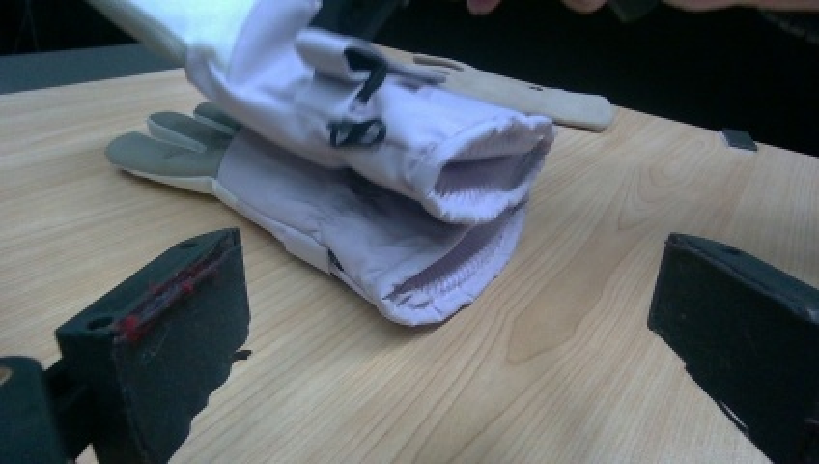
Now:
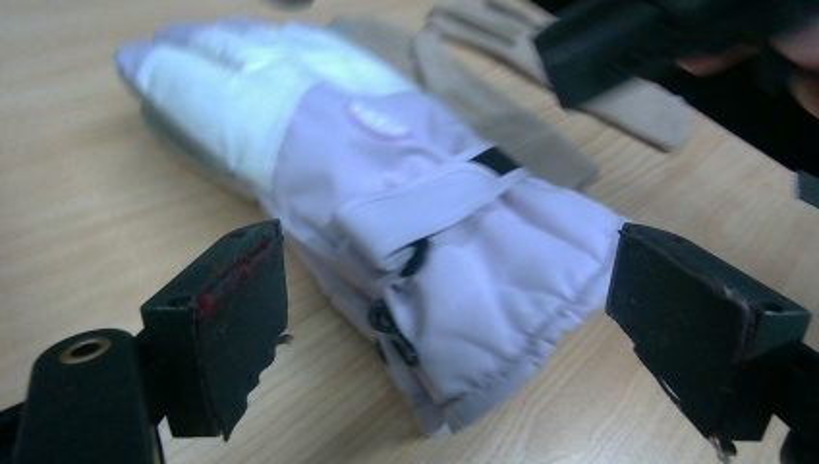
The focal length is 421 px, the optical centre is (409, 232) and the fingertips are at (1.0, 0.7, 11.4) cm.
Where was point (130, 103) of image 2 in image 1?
[100, 154]
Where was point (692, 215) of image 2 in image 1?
[634, 167]
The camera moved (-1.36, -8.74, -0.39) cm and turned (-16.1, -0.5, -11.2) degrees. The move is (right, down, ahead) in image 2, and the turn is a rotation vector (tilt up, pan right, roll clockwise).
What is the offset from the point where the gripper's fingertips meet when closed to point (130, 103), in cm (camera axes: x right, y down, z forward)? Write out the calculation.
In image 1: (100, 154)
Lens distortion: small
With the camera's turn undone = (100, 154) rotated by (16.1, 0.5, 11.2) degrees = (104, -46)
Shift in y = -46 - 103 = -149 px
Pixels from centre = -46 - 232 = -278 px
Depth = (focal length * move down - pixels from centre * move ahead) / shift = (421 * (-8.74) - (-278) * (-0.39)) / (-149) = (-3679.54 - 108.42) / (-149) = -3787.96 / (-149) = 25.4 cm
Right of the camera ~ -17.1 cm
Down from the camera ~ -7.9 cm
From the fingertips = (right, down, depth) - fingertips = (-17.1, -7.9, 25.4) - (1.0, 0.7, 11.4) = (-18.1, -8.6, 14.0) cm
Would the fingertips close on that exact spot? no
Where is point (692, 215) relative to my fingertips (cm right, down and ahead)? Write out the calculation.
In image 1: (634, 167)
Lens distortion: small
With the camera's turn undone = (634, 167) rotated by (16.1, 0.5, 11.2) degrees = (676, 88)
Shift in y = 88 - 215 = -127 px
Pixels from centre = 88 - 232 = -144 px
Depth = (focal length * move down - pixels from centre * move ahead) / shift = (421 * (-8.74) - (-144) * (-0.39)) / (-127) = (-3679.54 - 56.16) / (-127) = -3735.7 / (-127) = 29.4 cm
Right of the camera ~ 20.0 cm
Down from the camera ~ -1.2 cm
From the fingertips = (right, down, depth) - fingertips = (20.0, -1.2, 29.4) - (1.0, 0.7, 11.4) = (19.0, -1.9, 18.0) cm
Would the fingertips close on that exact spot? no
